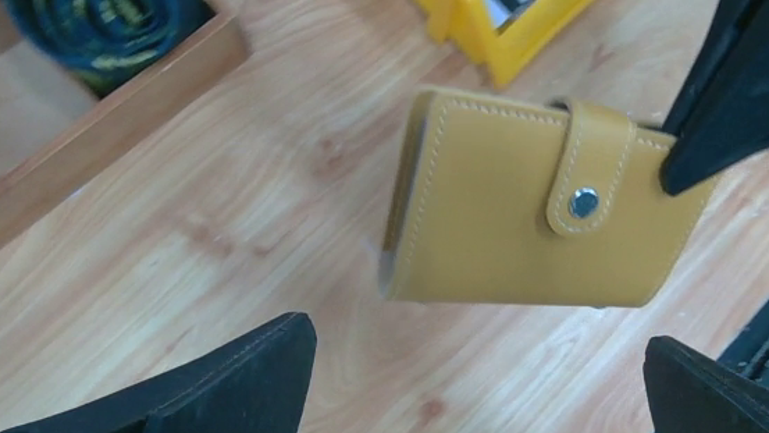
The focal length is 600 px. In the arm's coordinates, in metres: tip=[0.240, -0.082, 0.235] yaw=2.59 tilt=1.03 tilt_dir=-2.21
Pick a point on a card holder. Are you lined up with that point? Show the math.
Card holder: pixel (536, 219)
Spot straight below the gripper: (422, 350)
Error right in the picture ≈ 0.024 m
Error up in the picture ≈ 0.038 m
Picture right, in the arm's axes = (cos(yaw), sin(yaw)) = (cos(2.59), sin(2.59)) = (-0.852, 0.524)
Picture up, in the arm's axes = (-sin(yaw), cos(yaw)) = (-0.524, -0.852)
Move = error right × picture right + error up × picture up = 0.024 × (-0.852, 0.524) + 0.038 × (-0.524, -0.852) = (-0.040, -0.020) m
Goal = tip + move = (0.240, -0.082) + (-0.040, -0.020) = (0.200, -0.102) m
Distance to move = √((-0.040)² + (-0.020)²) = 0.045 m
Lined up (within 0.02 m)? 0.045 ≥ 0.02, so no
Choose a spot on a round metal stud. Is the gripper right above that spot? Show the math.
Round metal stud: pixel (584, 199)
Spot straight below the gripper: (422, 350)
Error right in the picture ≈ 0.037 m
Error up in the picture ≈ 0.043 m
Picture right, in the arm's axes = (cos(yaw), sin(yaw)) = (cos(2.59), sin(2.59)) = (-0.852, 0.524)
Picture up, in the arm's axes = (-sin(yaw), cos(yaw)) = (-0.524, -0.852)
Move = error right × picture right + error up × picture up = 0.037 × (-0.852, 0.524) + 0.043 × (-0.524, -0.852) = (-0.054, -0.017) m
Goal = tip + move = (0.240, -0.082) + (-0.054, -0.017) = (0.186, -0.099) m
Distance to move = √((-0.054)² + (-0.017)²) = 0.057 m
Lined up (within 0.02 m)? 0.057 ≥ 0.02, so no
